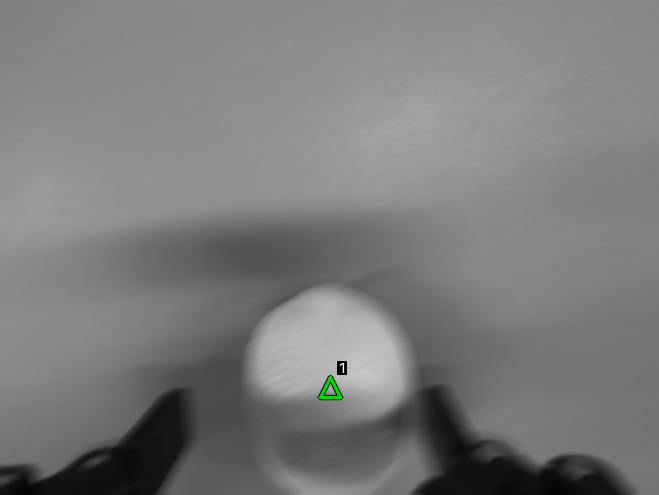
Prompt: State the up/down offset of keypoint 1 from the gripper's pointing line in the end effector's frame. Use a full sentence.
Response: On the wrist cam picture, keypoint 1 is away from where the fingers aim, vertically, by 1.7cm up.

